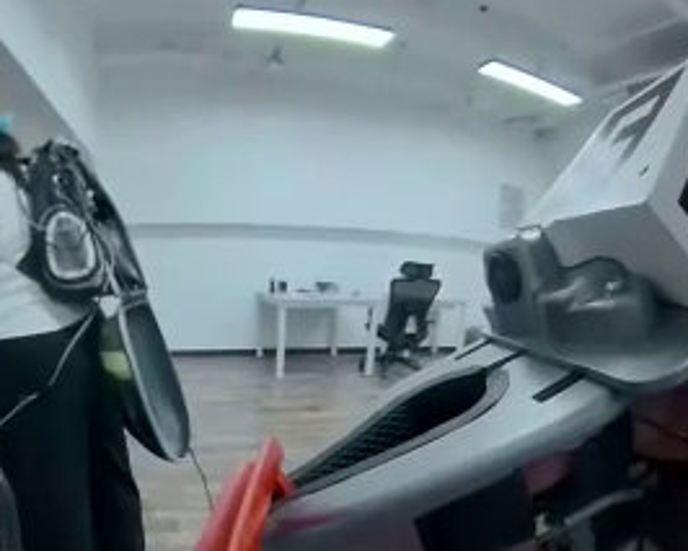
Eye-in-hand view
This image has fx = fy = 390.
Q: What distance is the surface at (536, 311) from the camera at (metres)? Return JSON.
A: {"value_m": 0.159}
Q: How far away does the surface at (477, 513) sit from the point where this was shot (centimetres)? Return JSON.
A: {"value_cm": 10.3}
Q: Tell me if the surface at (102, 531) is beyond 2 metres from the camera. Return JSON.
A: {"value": false}
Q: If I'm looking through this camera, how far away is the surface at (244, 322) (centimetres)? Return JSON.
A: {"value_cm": 411.3}
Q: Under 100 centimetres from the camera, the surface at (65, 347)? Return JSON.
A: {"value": true}
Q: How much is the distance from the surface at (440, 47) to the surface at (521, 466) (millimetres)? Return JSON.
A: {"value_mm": 4591}
